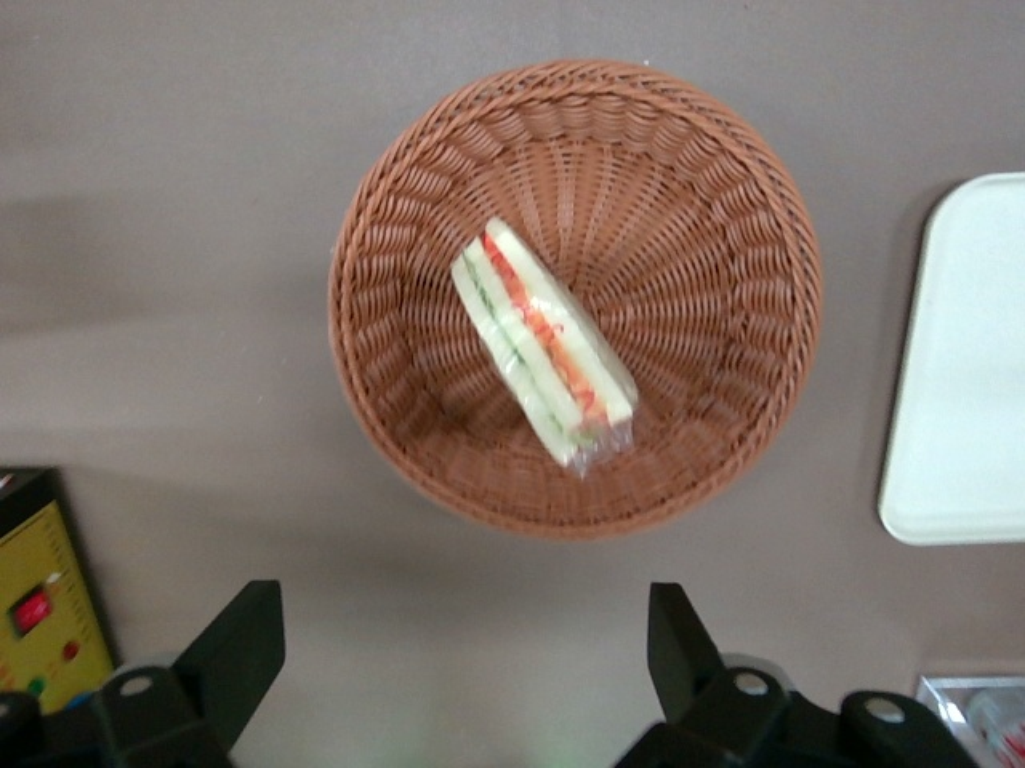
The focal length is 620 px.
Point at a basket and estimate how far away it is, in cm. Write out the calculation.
Pixel: (705, 242)
Opposite edges: (402, 472), (747, 127)
Size in the image = √((747 − 402)² + (472 − 127)²) = 488 px
Real size ≈ 28.8 cm
Depth = focal length × real size ÷ size in the image = 620 × 28.8 ÷ 488 = 36.6 cm
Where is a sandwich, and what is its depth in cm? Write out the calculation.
Pixel: (545, 362)
Opposite edges: (501, 374), (585, 313)
Size in the image = √((585 − 501)² + (374 − 313)²) = 104 px
Real size ≈ 5.6 cm
Depth = focal length × real size ÷ size in the image = 620 × 5.6 ÷ 104 = 33.4 cm
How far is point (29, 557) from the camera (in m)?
0.448
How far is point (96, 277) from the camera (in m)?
0.424
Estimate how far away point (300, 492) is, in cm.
48.0
